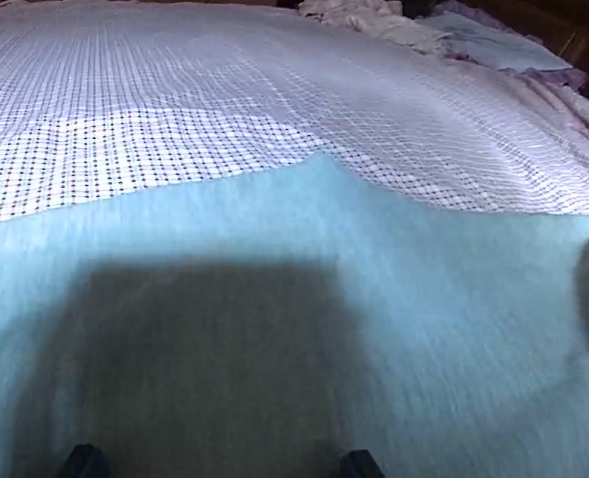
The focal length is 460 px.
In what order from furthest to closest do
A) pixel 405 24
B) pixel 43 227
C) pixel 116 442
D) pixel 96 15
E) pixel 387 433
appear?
1. pixel 405 24
2. pixel 96 15
3. pixel 43 227
4. pixel 387 433
5. pixel 116 442

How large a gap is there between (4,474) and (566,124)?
3.120 feet

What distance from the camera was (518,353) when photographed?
176 millimetres

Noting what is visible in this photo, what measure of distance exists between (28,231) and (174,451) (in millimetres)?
117

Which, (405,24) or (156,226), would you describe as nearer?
(156,226)

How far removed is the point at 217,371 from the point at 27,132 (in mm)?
220

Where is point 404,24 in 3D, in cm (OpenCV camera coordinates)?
(35.4, -67.2, 127.5)

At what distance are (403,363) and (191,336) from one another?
0.075 meters

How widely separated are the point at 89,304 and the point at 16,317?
26 mm

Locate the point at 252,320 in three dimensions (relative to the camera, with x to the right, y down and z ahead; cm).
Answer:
(-1.4, 2.8, 15.4)

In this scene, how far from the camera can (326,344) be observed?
153 mm

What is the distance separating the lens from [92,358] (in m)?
0.124

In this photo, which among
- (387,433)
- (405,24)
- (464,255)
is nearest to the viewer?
(387,433)

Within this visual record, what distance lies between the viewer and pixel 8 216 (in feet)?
0.570

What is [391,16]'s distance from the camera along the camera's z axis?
129.4 cm

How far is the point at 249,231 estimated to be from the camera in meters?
0.198

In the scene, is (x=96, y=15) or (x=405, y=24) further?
(x=405, y=24)

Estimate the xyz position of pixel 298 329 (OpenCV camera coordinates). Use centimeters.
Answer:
(0.1, 3.1, 15.6)

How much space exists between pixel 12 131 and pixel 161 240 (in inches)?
6.41

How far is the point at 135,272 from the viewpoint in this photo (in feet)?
0.527

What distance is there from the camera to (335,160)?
29.0 cm

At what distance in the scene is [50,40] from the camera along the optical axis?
0.537m

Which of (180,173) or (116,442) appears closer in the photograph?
(116,442)
